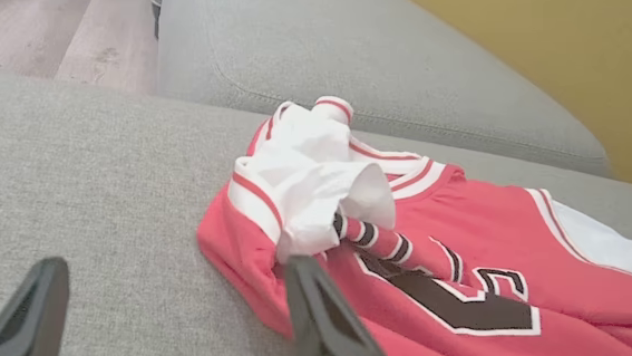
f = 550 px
### For point <226, 243> and point <437, 32>, whose distance to the camera is larger?
Point <437, 32>.

### what is distance of point <441, 231> to the camera
[mm]
~338 mm.

### What's the distance to point <552, 141> from the camera position in mm?
~764 mm.

### How far apart are point <552, 141> and point <105, 320> in real space, point to point in mm?
~677 mm.

### Find the distance between point <516, 93> and point <226, 243>. [mm]
~690 mm.

### How far away does point <138, 184> sit from the point where this was shot in mm?
~293 mm.

### How far off is point <516, 93> from whoever took this picture in mm?
~843 mm.

### Where along the depth axis is point <105, 320>, counting from the camera in mm?
~204 mm.

